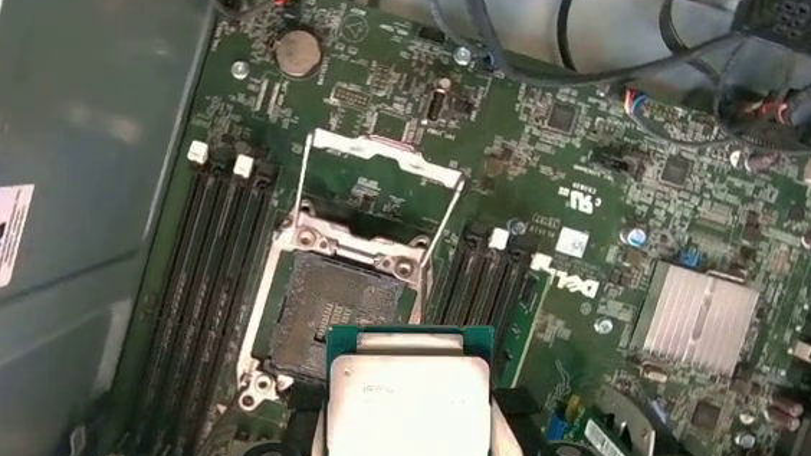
Operator: How far should the jaws open to grab the silver heatsink? No need to be exact. Write numbers in words.
Robot: five centimetres
